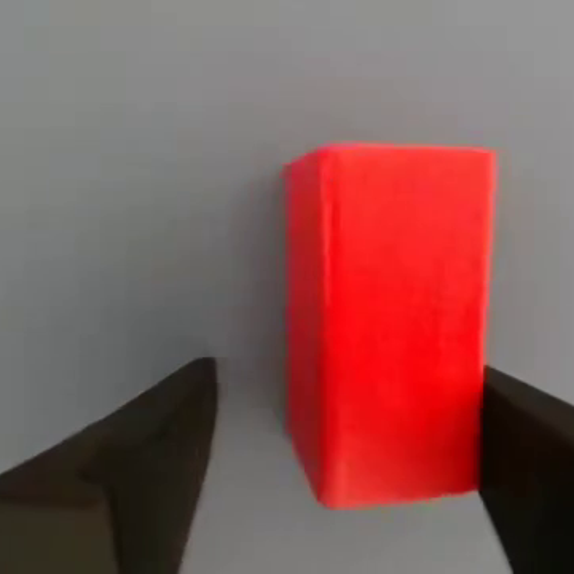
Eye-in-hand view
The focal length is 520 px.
Horizontal and vertical move so the jaws point at the red block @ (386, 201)? [centimetres] No need to be exact. Leave out the unit. Use signs: + is left and up.
(0, 4)
